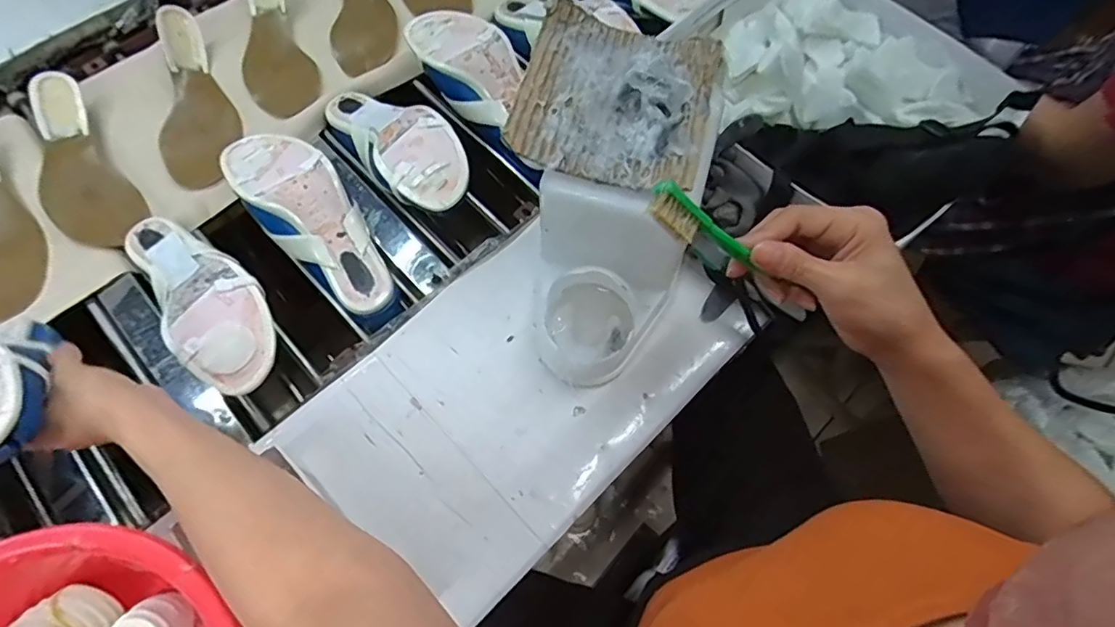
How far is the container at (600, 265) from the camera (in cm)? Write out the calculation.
Opposite edges: (593, 182), (593, 387)
Actual size ≈ 18.0 cm
Size in the image = 387 − 182 = 205 px
Focal length ≈ 560 px
Distance = focal length × actual size ÷ size in the image = 560 × 18.0 ÷ 205 = 49.2 cm
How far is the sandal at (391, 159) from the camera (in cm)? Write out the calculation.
Opposite edges: (344, 93), (456, 205)
Actual size ≈ 18.2 cm
Size in the image = √((456 − 344)² + (205 − 93)²) = 158 px
Distance = focal length × actual size ÷ size in the image = 560 × 18.2 ÷ 158 = 64.5 cm
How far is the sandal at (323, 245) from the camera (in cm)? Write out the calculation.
Opposite edges: (249, 135), (389, 321)
Actual size ≈ 25.1 cm
Size in the image = √((389 − 249)² + (321 − 135)²) = 233 px
Distance = focal length × actual size ÷ size in the image = 560 × 25.1 ÷ 233 = 60.3 cm
